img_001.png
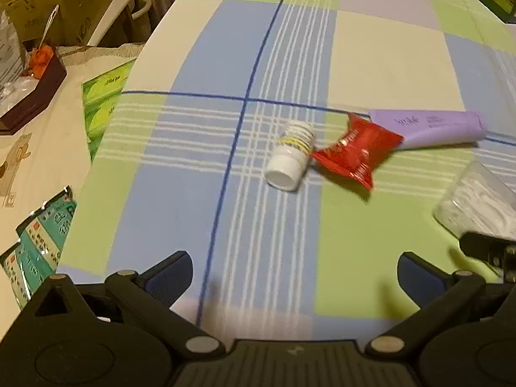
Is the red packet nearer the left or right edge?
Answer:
right
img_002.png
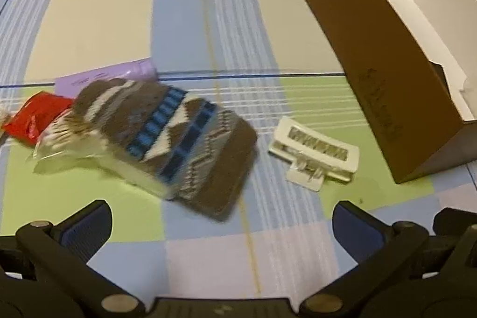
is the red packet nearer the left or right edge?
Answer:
left
